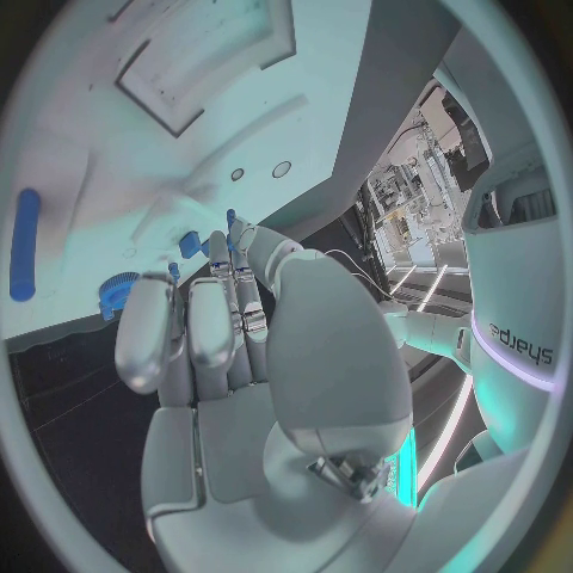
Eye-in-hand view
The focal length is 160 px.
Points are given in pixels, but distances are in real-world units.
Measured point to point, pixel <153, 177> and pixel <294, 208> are 9.8 in apart.
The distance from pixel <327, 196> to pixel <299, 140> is 8.9 in.
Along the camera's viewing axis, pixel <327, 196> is 13.1 in out.
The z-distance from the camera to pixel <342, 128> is 5.5 in.
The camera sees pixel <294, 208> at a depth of 11.6 in.
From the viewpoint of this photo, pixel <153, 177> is 3.2 in away.
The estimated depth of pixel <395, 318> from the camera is 15.9 in.
